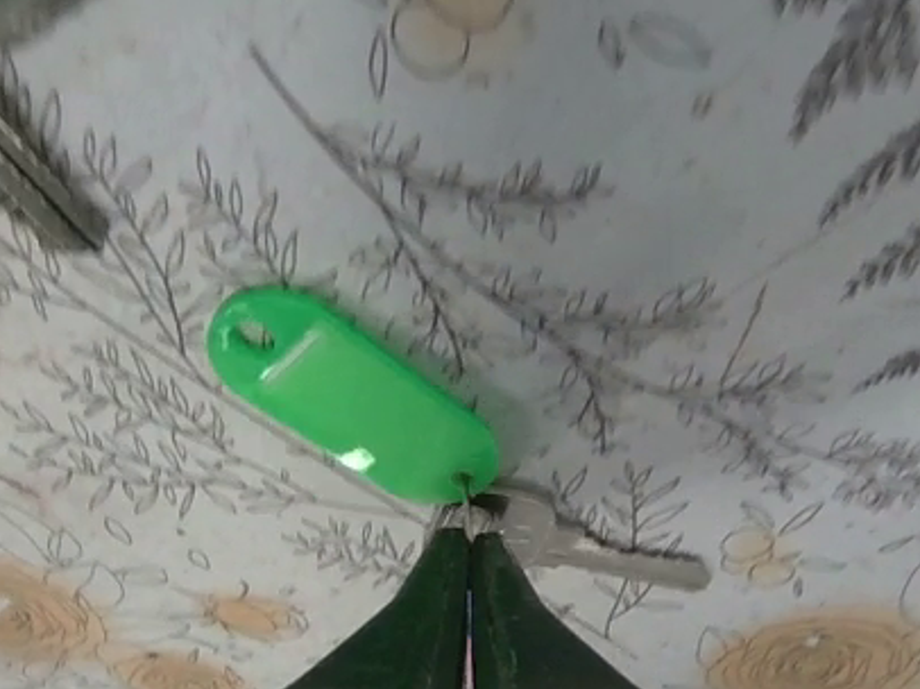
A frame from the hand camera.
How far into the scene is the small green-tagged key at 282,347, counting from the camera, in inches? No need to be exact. 5
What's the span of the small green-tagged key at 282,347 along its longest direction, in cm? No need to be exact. 5
